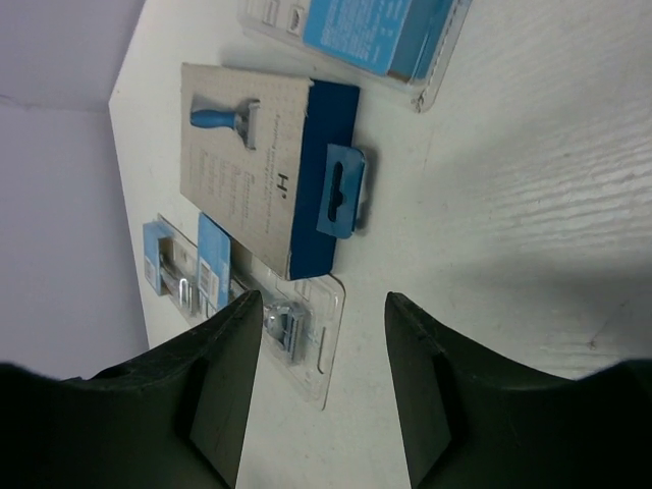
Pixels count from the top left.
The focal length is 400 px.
What's the camera depth reading for the spot at pixel [341, 377]?
About 26.0 cm.

Does the spot at pixel [267, 142] fall at a range of less than 30 cm from the camera? (yes/no)
Yes.

What's the length of the vector from the spot at pixel [25, 419] to the spot at pixel [341, 377]?
About 23.5 cm.

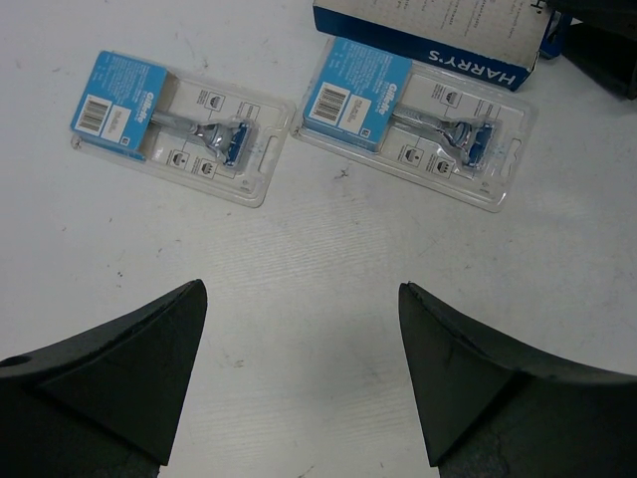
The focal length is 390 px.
What's the camera depth reading for the spot at pixel [43, 93]?
About 37.6 cm.

Does the spot at pixel [152, 318] fall at a range of less than 4 cm from the camera? (yes/no)
No.

What's the length of the vector from the spot at pixel [350, 157] to the spot at pixel [329, 317]?
About 13.9 cm.

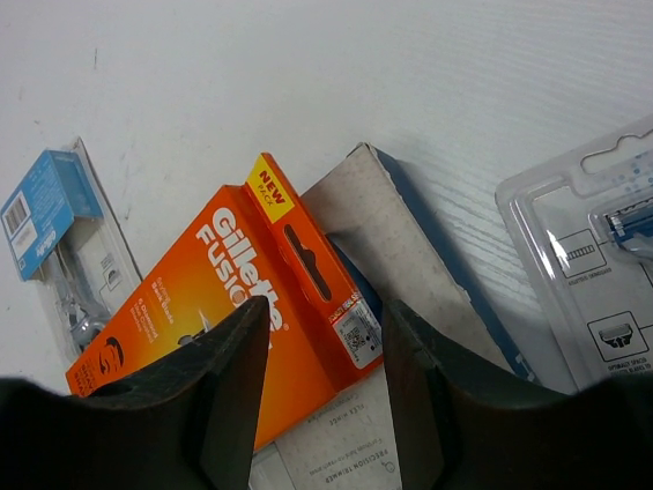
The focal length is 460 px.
What's the camera depth reading for the spot at pixel [479, 110]?
About 20.8 cm.

Does the spot at pixel [361, 272] fall at a range of less than 10 cm from the camera? (yes/no)
No.

What's the length of the vector from the spot at pixel [479, 110] to the spot at pixel [447, 399]?
About 17.2 cm.

